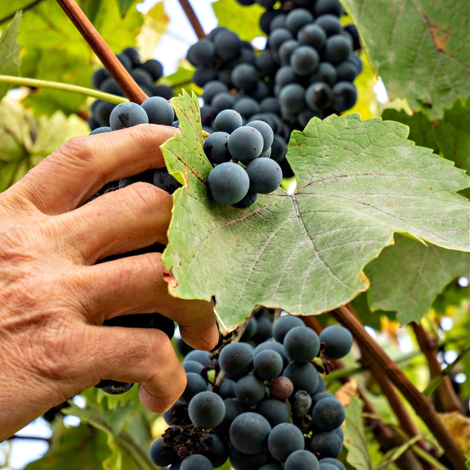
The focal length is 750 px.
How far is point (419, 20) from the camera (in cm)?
45.5
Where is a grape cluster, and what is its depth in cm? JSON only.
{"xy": [244, 152], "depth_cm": 29.4}
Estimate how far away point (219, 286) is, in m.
0.276
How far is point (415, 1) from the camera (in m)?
0.454
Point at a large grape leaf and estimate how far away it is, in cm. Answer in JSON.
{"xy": [310, 218], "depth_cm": 30.9}
